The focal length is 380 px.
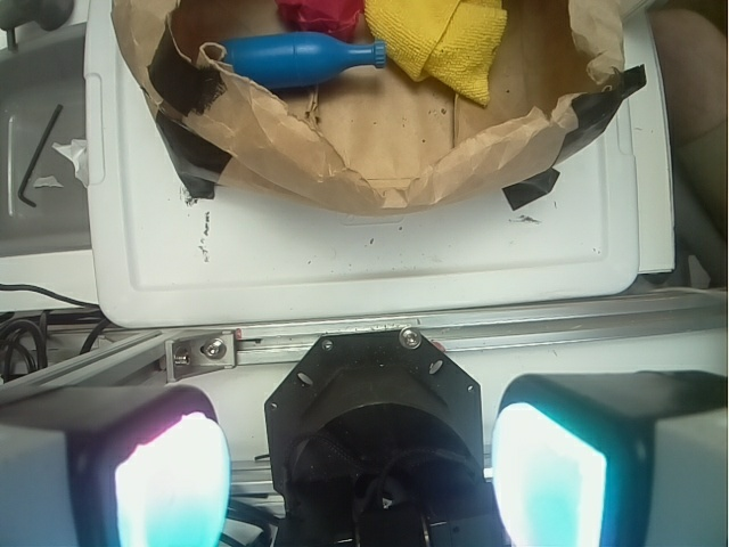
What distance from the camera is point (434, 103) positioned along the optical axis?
11.02 inches

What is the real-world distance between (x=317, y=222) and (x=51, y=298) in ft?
0.763

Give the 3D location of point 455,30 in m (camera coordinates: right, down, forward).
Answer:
(0.075, -0.172, 0.250)

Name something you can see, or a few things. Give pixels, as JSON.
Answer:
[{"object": "white tray", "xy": [376, 268]}]

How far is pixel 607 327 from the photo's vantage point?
28.7cm

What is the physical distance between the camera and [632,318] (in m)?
0.286

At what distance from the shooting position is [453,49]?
9.96 inches

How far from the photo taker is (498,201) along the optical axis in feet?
0.940

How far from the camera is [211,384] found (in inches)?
11.48

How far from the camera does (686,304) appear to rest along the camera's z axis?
284 millimetres

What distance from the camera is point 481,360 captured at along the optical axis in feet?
0.950

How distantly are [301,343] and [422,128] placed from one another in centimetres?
18.7

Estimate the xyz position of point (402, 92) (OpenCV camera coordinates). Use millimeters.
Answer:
(43, -141, 281)
